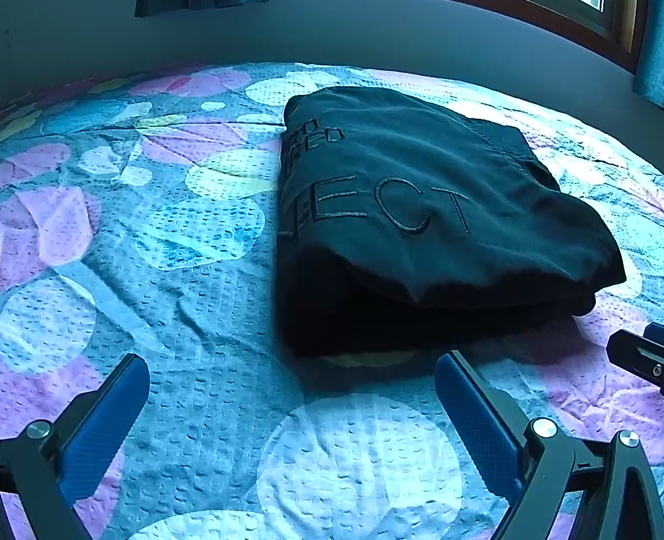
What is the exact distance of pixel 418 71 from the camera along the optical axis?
0.779 m

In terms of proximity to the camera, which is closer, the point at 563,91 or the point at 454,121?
the point at 454,121

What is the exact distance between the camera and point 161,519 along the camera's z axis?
0.356 feet

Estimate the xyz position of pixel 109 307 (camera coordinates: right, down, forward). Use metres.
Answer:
(-0.142, 0.025, 0.192)

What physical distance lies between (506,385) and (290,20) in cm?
86.8

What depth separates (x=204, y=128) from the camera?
397mm

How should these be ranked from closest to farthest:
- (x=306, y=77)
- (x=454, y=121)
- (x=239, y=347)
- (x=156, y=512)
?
(x=156, y=512), (x=239, y=347), (x=454, y=121), (x=306, y=77)

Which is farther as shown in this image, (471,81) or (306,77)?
(471,81)

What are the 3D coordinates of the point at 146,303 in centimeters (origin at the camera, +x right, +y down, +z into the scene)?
(-11.8, 2.2, 20.2)

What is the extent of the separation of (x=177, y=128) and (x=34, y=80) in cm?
89.0

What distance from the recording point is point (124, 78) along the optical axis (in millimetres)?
595

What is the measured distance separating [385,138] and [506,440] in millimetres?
242

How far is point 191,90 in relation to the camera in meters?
0.503

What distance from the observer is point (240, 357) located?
7.18 inches

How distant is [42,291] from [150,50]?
0.838m

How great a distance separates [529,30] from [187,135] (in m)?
0.926

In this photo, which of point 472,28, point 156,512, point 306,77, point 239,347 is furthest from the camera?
point 472,28

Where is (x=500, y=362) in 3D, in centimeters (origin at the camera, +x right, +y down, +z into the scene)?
(10.6, 5.7, 19.5)

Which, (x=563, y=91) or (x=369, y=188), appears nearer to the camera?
(x=369, y=188)

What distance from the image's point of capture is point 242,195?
0.985 feet

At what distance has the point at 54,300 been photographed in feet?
0.609

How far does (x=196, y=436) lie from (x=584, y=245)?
0.272 meters

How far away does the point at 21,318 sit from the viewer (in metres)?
0.169
